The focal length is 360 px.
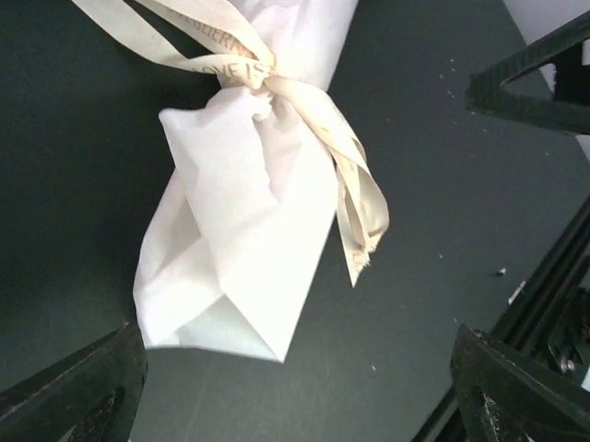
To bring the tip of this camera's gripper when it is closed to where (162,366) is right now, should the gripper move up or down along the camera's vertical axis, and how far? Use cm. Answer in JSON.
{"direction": "down", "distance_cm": 4.9}

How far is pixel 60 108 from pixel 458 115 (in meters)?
0.391

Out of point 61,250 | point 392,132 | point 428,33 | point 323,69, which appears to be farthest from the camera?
point 428,33

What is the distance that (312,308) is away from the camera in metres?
0.264

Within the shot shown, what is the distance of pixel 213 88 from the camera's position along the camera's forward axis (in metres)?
0.266

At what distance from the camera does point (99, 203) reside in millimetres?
211

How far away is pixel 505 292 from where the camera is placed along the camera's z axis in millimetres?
382

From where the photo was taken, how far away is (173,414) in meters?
0.204

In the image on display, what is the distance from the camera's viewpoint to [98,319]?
0.647 ft

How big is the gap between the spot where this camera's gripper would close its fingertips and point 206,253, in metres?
0.108

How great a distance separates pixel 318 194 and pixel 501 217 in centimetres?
28.7

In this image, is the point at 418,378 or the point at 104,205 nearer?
the point at 104,205

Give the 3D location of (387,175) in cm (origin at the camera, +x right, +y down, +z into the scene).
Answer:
(8.5, -4.5, 33.4)

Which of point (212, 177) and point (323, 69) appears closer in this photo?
point (212, 177)

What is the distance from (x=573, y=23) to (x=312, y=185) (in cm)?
14.6

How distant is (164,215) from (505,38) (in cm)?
57.2

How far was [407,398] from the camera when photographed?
28.6 cm

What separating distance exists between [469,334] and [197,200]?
143mm

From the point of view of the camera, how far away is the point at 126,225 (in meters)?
0.216

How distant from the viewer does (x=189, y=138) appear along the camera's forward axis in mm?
184

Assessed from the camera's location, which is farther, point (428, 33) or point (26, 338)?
point (428, 33)

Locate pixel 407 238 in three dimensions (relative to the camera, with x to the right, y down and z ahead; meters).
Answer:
(0.102, 0.013, 0.328)

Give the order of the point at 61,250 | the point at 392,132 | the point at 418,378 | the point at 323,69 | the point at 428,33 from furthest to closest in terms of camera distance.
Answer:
the point at 428,33, the point at 392,132, the point at 418,378, the point at 323,69, the point at 61,250

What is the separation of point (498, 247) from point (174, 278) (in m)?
0.351

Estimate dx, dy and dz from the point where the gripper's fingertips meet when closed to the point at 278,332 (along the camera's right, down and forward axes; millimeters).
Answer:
(-10, 27, 103)

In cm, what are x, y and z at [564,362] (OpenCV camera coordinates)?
(29.7, 15.3, 39.5)

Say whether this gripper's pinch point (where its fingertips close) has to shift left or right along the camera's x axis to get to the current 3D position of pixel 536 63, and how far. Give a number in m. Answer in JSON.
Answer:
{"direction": "right", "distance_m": 0.112}
